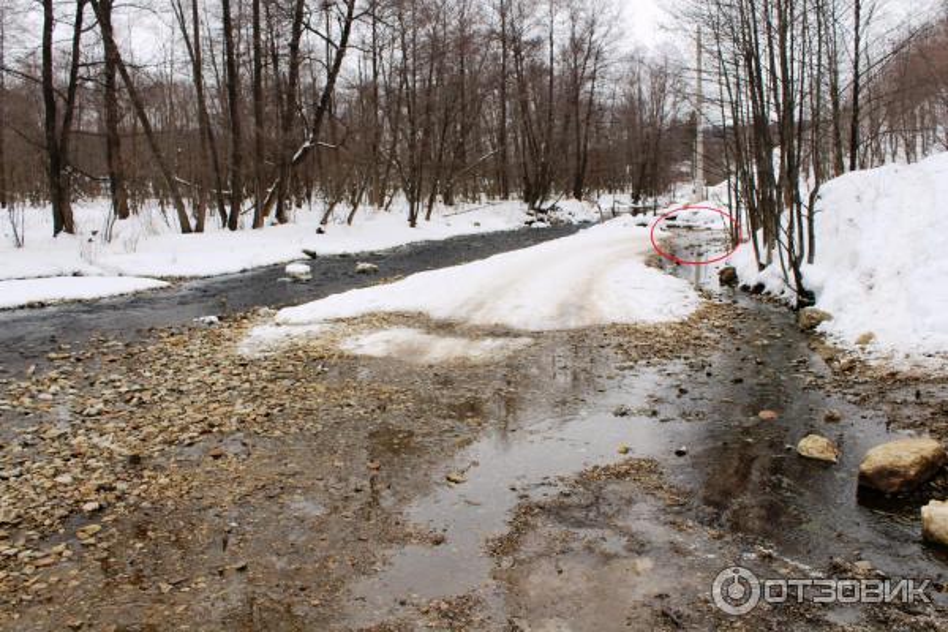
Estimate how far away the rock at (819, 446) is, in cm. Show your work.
Endpoints: (796, 444), (838, 451)
Physical size ~ 36.3 cm
Size in pixels = sqrt((838 - 796)**2 + (451 - 444)**2) = 43 px
Focal length ~ 710 px
Depth = focal length * physical size / size in pixels = 710 * 36.3 / 43 = 599.4 cm
